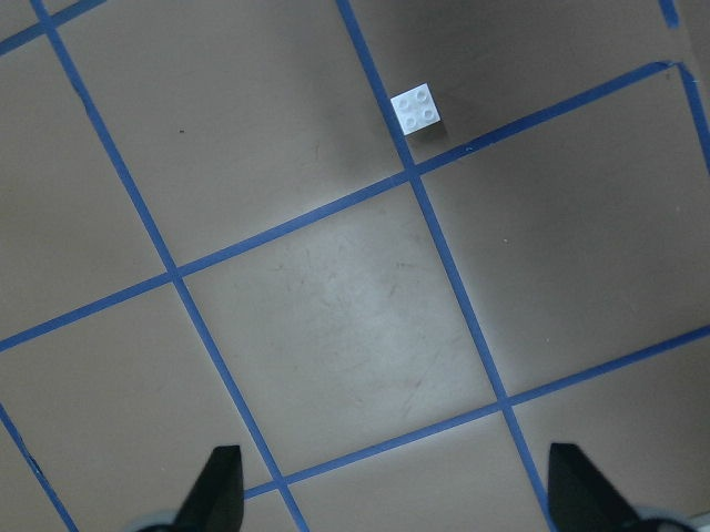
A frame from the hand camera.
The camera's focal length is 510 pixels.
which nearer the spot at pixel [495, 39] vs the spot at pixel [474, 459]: the spot at pixel [495, 39]
